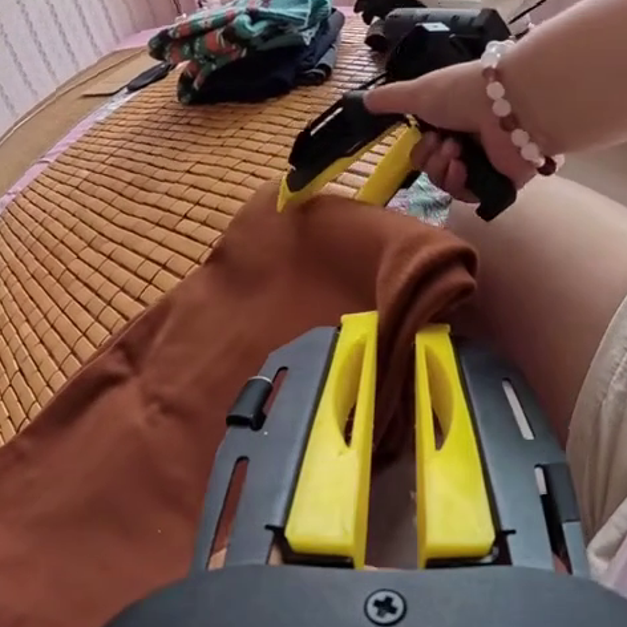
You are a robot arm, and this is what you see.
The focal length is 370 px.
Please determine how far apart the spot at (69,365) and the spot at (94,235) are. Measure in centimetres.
About 23.8 cm.
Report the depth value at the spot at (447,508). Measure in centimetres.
About 6.2 cm.
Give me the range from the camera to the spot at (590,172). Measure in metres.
About 1.075 m.
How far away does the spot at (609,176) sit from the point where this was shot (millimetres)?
About 1044 mm.
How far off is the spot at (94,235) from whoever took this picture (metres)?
About 0.552 m.
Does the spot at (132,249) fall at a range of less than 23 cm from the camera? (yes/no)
No.
